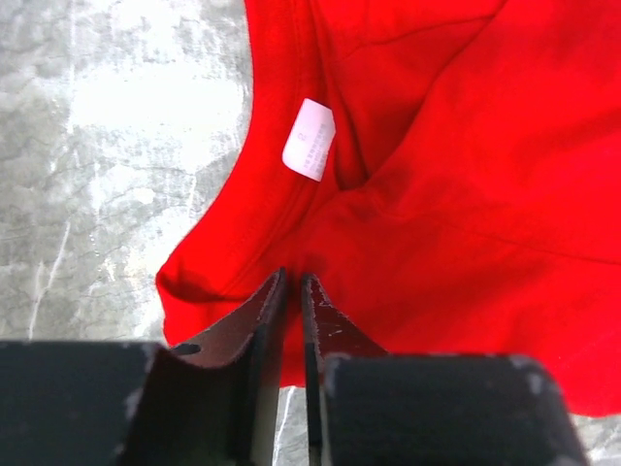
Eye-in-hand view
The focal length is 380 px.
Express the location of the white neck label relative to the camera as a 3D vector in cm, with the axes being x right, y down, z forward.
[-0.1, -3.0, 14.2]
